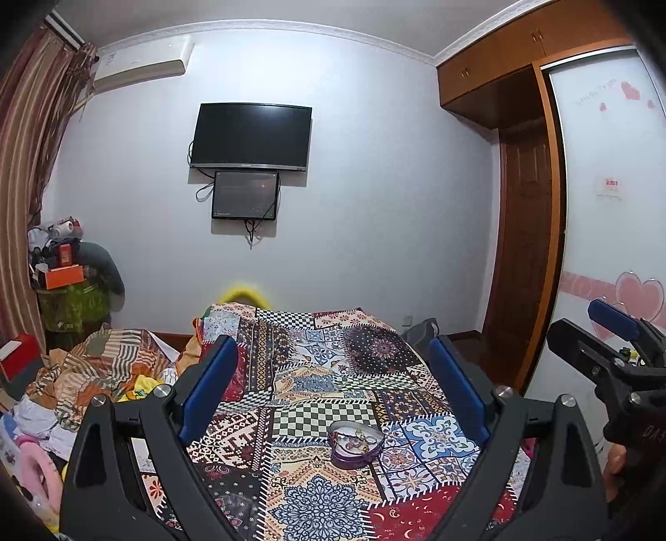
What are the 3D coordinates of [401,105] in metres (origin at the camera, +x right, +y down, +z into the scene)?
(0.514, -1.225, 1.599)

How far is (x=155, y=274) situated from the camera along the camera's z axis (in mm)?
1388

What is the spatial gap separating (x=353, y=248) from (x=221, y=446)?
4.871 feet

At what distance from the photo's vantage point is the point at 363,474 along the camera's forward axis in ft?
1.00

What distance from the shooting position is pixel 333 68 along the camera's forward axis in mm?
1420

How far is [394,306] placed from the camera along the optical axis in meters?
1.88

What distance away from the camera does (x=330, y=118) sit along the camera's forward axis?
150.0 cm

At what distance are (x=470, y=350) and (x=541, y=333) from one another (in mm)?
1090

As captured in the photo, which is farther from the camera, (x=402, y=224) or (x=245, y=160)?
(x=402, y=224)

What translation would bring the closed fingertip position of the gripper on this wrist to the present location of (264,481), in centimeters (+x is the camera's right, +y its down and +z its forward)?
(-10.4, 28.6, 14.3)

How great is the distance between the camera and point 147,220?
1313 millimetres

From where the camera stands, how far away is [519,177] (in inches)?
64.40

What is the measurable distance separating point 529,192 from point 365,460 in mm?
2161

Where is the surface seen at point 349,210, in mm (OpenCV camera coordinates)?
(106, -381, 1653)

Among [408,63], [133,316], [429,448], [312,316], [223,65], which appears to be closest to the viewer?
[429,448]

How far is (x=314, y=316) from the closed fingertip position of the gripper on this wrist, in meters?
0.95

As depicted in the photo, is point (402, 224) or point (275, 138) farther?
point (402, 224)

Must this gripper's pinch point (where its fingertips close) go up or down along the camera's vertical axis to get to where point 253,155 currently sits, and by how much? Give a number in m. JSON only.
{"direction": "up", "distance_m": 0.707}

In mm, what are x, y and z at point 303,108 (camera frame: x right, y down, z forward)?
(-193, -1012, 1384)

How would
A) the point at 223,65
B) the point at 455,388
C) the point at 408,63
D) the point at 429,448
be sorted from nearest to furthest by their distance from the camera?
the point at 455,388 < the point at 429,448 < the point at 223,65 < the point at 408,63

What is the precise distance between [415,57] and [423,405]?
2379mm

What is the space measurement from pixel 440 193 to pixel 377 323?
128.9 centimetres

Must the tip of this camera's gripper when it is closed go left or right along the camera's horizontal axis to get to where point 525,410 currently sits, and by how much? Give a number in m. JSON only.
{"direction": "right", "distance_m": 0.066}

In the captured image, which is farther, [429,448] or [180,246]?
[180,246]

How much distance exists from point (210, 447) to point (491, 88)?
2164 millimetres

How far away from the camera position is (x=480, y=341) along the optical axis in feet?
6.76

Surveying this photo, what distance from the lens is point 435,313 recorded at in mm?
2006
